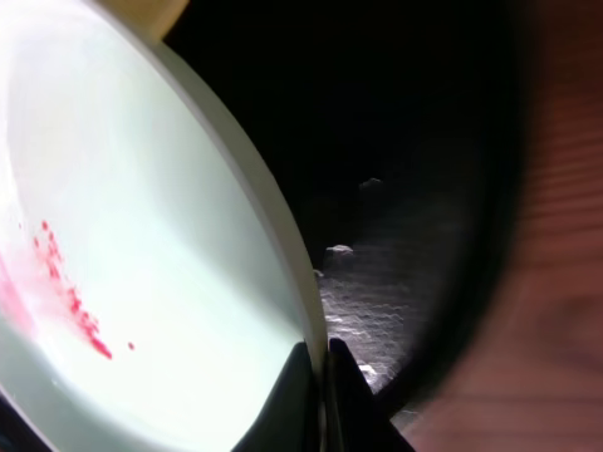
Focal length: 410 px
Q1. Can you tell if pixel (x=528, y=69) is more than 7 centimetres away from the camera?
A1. Yep.

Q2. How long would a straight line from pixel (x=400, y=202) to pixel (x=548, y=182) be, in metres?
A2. 0.061

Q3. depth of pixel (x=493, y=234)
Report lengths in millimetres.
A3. 175

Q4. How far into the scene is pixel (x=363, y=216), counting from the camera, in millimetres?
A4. 183

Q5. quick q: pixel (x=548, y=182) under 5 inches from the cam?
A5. Nope.

